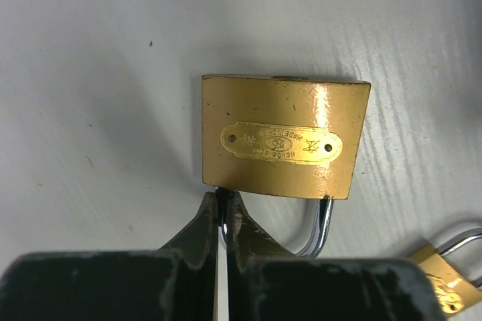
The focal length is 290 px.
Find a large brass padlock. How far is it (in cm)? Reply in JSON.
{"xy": [283, 122], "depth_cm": 11.5}
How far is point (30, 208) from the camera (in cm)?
17.5
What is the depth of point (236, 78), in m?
0.12
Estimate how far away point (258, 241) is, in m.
0.09
